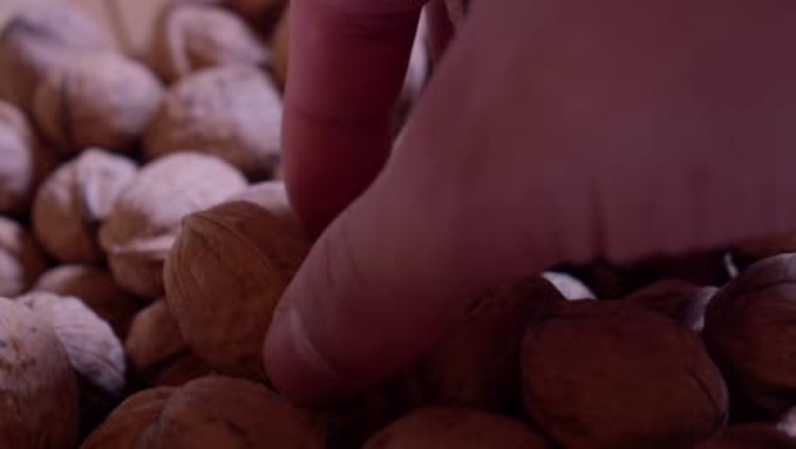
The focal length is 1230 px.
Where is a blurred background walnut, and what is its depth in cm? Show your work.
Location: (221, 119)
Edges: (157, 114), (281, 123)
Apparent size = √((281 − 157)² + (123 − 114)²) = 124 px
Actual size ≈ 3.5 cm
Distance = focal length × actual size / apparent size = 1230 × 3.5 / 124 = 34.7 cm
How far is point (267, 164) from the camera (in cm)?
34.3
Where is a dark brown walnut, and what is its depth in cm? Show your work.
Location: (232, 281)
Edges: (216, 369), (245, 201)
Apparent size = √((245 − 216)² + (369 − 201)²) = 170 px
Actual size ≈ 3.4 cm
Distance = focal length × actual size / apparent size = 1230 × 3.4 / 170 = 24.6 cm
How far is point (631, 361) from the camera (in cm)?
22.1
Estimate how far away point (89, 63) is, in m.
0.367
